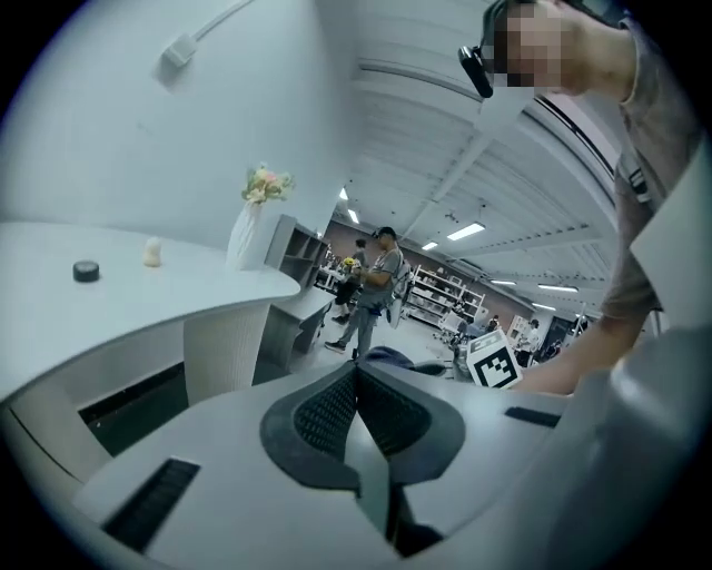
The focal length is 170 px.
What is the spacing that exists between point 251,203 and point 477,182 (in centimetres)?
286.3

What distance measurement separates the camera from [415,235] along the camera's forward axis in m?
5.145

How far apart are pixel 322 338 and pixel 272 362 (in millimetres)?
1316

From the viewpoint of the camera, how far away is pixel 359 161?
268.1 cm

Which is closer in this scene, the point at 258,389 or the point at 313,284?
the point at 258,389

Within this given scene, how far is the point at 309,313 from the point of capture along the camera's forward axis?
1268mm

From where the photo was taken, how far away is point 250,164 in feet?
2.188

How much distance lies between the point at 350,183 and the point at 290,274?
3115 millimetres

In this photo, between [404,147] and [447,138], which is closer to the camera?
[447,138]

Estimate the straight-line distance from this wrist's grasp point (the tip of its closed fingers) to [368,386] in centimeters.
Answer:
2.2

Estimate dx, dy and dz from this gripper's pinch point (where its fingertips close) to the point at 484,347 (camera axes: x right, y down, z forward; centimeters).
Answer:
(17.8, 4.0, 8.8)

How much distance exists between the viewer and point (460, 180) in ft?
6.896

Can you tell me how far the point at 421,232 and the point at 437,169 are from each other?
2991 millimetres

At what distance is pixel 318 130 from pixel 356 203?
12.800 feet

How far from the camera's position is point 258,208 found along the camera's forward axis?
44.8 cm

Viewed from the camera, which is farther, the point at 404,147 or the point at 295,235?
the point at 404,147

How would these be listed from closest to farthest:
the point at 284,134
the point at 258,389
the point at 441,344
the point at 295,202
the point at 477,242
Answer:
the point at 258,389 < the point at 284,134 < the point at 295,202 < the point at 477,242 < the point at 441,344

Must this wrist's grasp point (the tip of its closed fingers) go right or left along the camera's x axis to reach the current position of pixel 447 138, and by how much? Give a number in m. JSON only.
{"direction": "right", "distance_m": 1.078}

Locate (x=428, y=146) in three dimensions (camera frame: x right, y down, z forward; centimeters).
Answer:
(95.6, -178.3, 172.1)

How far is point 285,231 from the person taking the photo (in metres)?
1.127

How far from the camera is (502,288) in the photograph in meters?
4.595

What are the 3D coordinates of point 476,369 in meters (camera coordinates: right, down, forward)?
(0.163, 0.115, 0.182)

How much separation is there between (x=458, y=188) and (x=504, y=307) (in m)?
4.857

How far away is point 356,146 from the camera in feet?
5.849

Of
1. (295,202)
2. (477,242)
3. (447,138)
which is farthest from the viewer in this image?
(477,242)

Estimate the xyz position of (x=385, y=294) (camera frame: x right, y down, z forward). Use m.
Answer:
(0.346, 0.128, 1.901)

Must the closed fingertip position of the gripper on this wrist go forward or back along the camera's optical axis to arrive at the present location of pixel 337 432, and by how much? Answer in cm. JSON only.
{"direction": "back", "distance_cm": 3.1}
